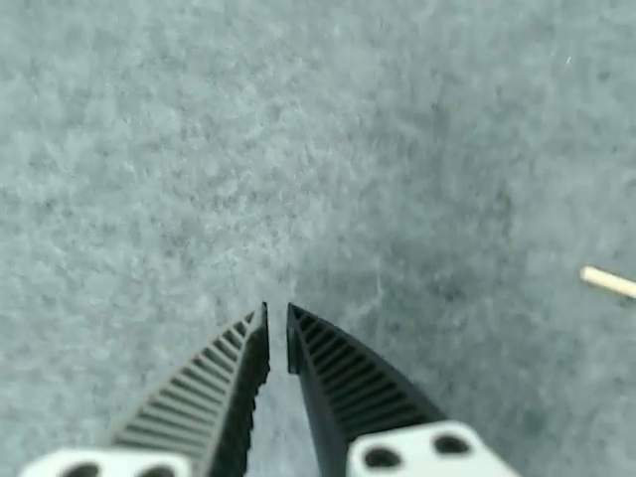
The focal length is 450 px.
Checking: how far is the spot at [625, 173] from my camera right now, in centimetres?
The spot at [625, 173] sits about 20.9 centimetres away.
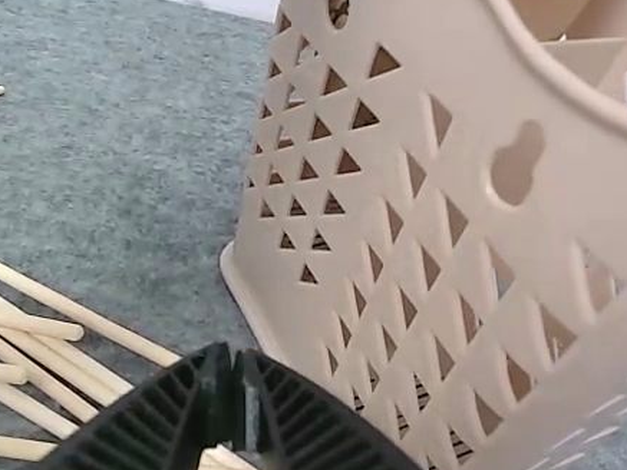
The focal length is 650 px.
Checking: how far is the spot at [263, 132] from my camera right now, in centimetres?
The spot at [263, 132] sits about 21.2 centimetres away.
